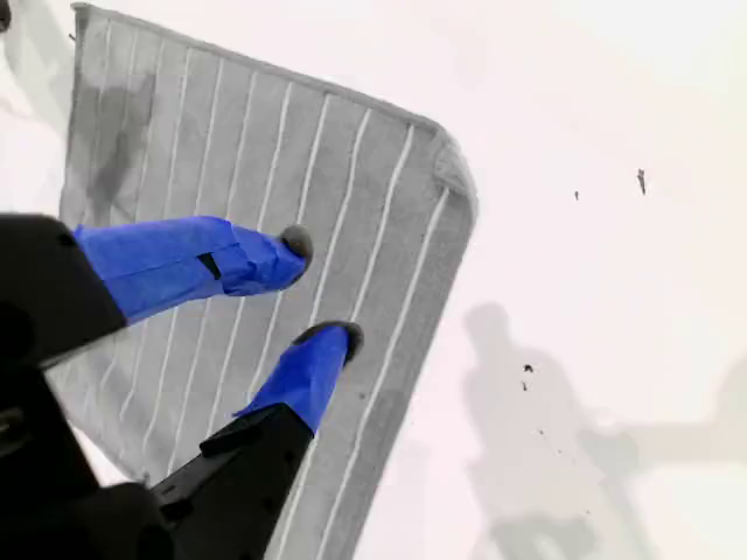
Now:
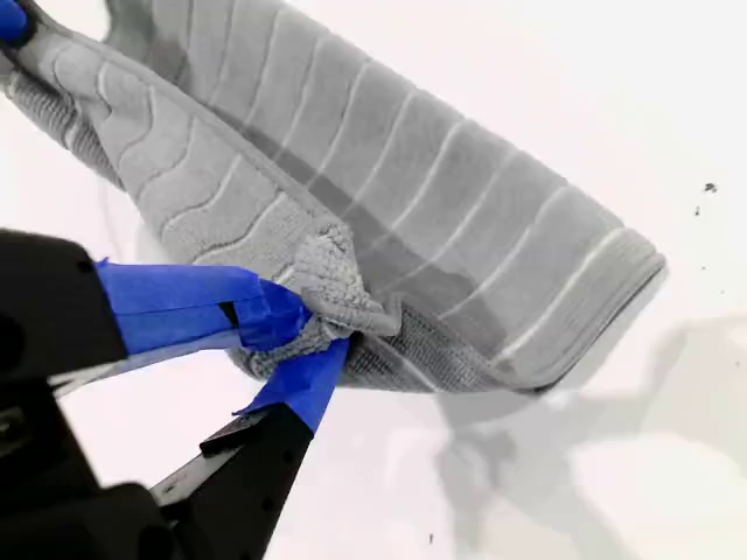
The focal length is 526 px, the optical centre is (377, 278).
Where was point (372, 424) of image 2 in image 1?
out of view
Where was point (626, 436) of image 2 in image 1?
out of view
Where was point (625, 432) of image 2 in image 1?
out of view
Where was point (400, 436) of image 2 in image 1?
out of view
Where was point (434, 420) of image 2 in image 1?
out of view
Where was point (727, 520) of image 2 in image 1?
out of view
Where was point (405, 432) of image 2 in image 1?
out of view
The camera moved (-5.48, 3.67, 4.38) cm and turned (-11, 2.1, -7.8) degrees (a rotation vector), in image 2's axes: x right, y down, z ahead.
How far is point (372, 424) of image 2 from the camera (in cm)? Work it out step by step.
In image 1: out of view, so can't triangulate
Estimated depth ≈ 23.6 cm
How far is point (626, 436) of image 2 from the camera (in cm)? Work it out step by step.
In image 1: out of view, so can't triangulate
Estimated depth ≈ 19.0 cm
